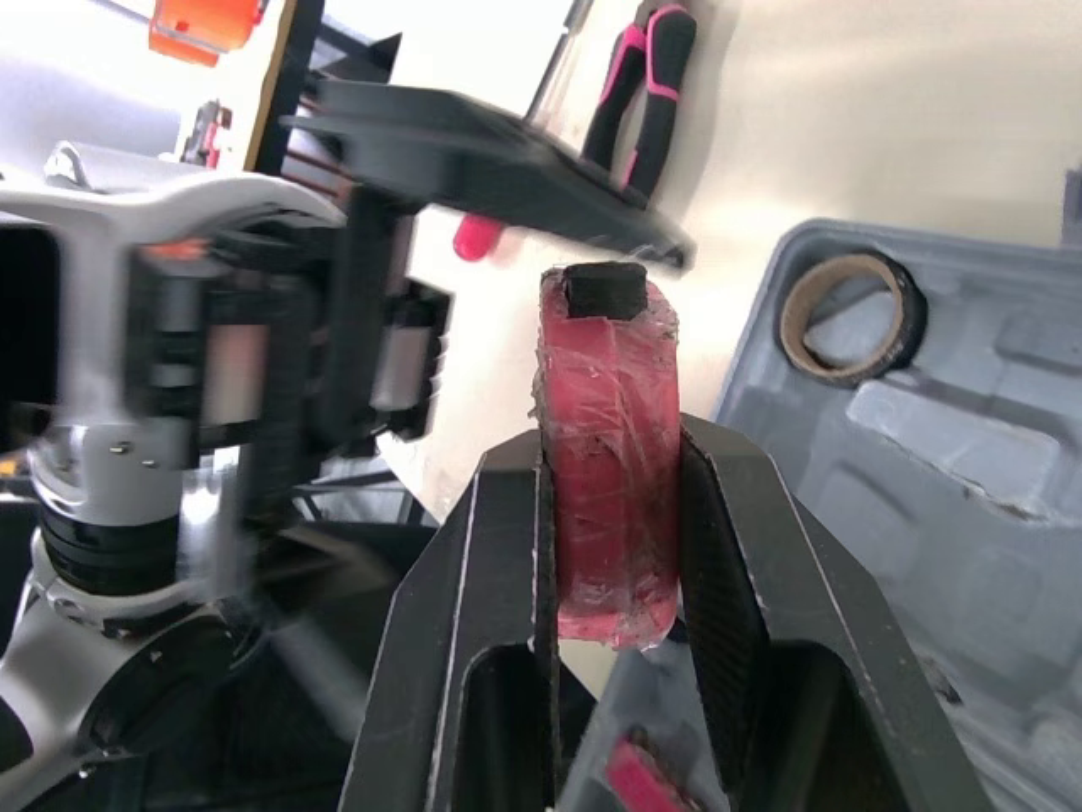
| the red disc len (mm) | 51 |
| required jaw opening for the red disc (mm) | 17 |
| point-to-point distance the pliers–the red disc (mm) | 254 |
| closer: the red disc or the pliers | red disc |
